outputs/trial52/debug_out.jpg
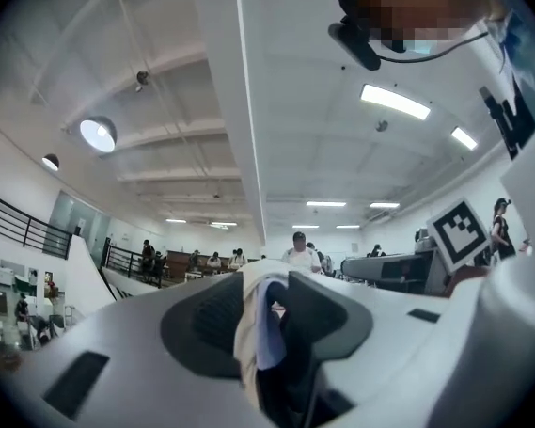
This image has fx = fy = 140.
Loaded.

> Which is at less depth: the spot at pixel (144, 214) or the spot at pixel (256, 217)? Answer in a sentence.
The closer one is the spot at pixel (256, 217).
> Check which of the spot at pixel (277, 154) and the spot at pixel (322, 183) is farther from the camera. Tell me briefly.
Farther: the spot at pixel (322, 183)
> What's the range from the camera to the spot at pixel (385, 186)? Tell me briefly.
4.45 metres from the camera.
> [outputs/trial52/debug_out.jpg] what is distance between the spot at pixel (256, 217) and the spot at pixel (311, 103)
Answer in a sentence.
I'd say 2.62 metres.
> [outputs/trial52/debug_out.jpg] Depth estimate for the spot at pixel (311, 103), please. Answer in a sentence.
It's about 2.15 metres away.
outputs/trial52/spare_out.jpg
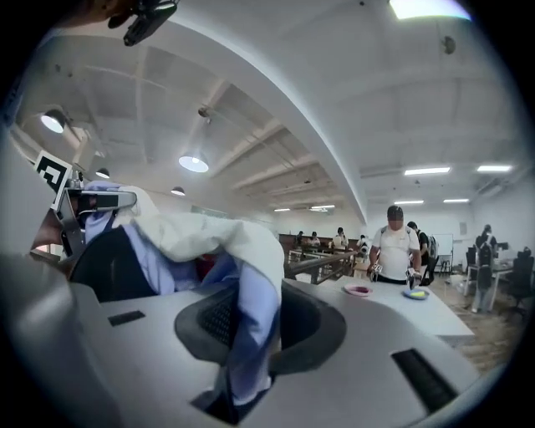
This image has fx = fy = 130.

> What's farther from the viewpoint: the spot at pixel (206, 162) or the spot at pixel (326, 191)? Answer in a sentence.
It's the spot at pixel (326, 191).
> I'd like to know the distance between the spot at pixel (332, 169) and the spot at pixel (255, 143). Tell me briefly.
Just about 2.46 metres.
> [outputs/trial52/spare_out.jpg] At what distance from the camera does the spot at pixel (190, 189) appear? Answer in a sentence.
The camera is 5.47 metres from the spot at pixel (190, 189).
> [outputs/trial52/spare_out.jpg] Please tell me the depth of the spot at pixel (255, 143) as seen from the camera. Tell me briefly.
Approximately 3.23 metres.
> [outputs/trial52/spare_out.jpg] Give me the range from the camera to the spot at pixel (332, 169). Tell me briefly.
Roughly 1.59 metres.
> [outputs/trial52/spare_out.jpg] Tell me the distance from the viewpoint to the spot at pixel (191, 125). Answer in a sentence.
That's 2.63 metres.
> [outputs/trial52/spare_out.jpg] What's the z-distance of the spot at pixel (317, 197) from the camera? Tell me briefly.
Looks like 6.22 metres.
